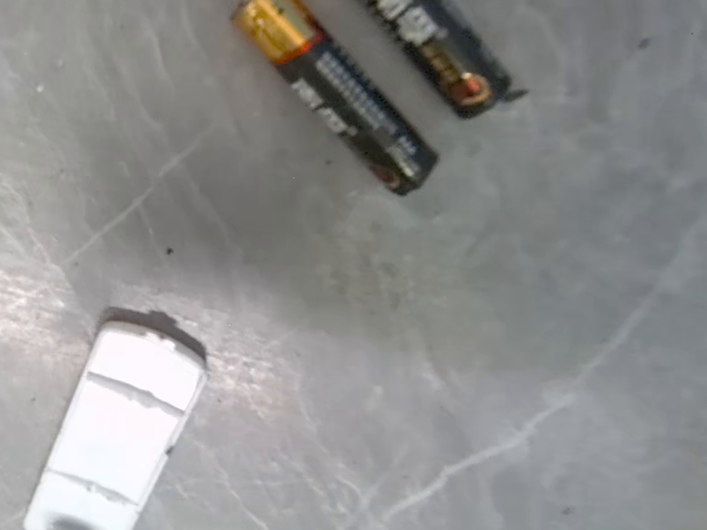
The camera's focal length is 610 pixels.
**Does the point at 59,222 appear deeper in the image than the point at 359,517? True or false?**
False

**What is the distance between the camera and the point at 75,40? A rough figure will do. Don't use digits.**
Four inches

**Find the distance between the point at 212,189 and the camera. A rough figure will do. Don't use digits.**
Five inches

**Looking at this photo, is the point at 313,20 farther from the camera than the point at 202,450? True or false?**
False

